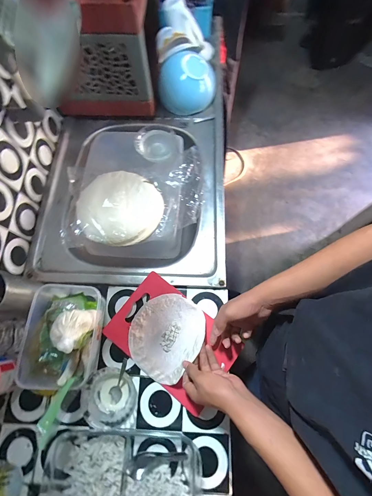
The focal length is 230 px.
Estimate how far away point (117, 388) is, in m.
0.505
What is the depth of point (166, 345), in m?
0.496
